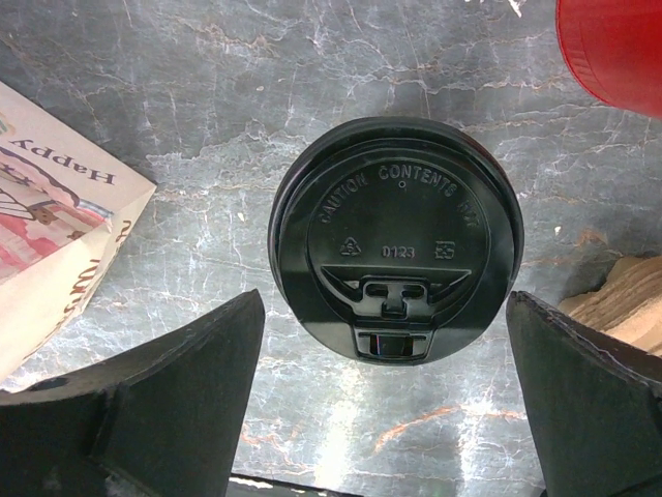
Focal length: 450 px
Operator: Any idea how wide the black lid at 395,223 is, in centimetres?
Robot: about 8.4 centimetres
